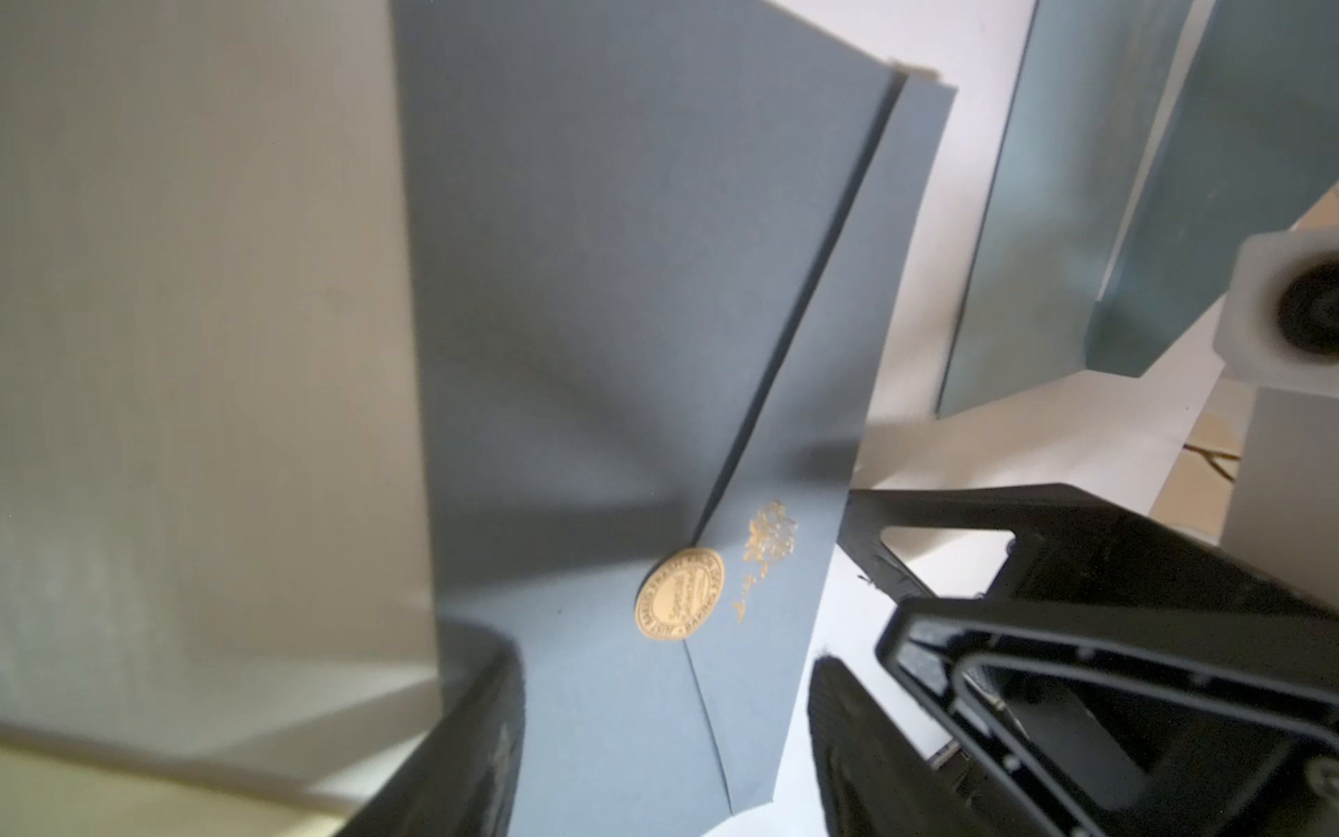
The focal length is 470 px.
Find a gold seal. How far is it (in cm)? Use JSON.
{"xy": [681, 591], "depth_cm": 11.8}
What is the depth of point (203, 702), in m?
0.071
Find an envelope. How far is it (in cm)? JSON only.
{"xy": [667, 167], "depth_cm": 7.7}
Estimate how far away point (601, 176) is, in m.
0.072
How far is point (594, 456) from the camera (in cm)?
9.2
